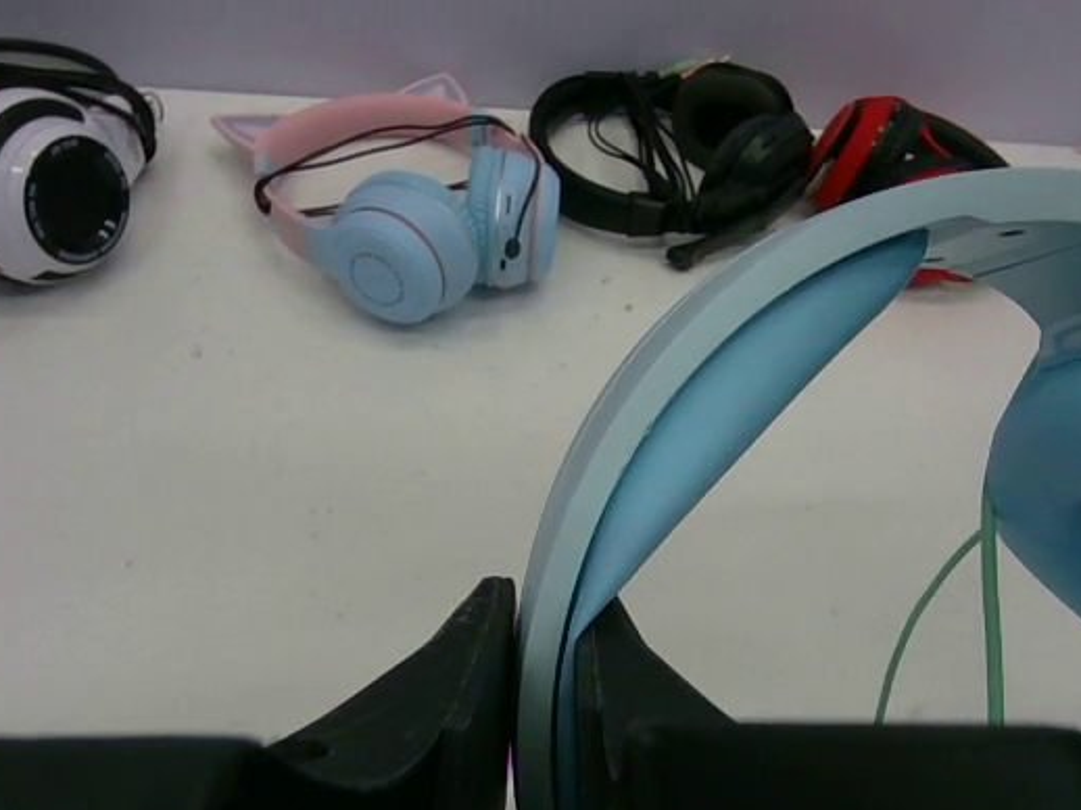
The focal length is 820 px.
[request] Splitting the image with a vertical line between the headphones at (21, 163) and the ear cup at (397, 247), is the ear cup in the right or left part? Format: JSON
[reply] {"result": "right"}
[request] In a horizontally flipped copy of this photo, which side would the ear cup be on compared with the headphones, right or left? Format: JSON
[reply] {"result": "left"}
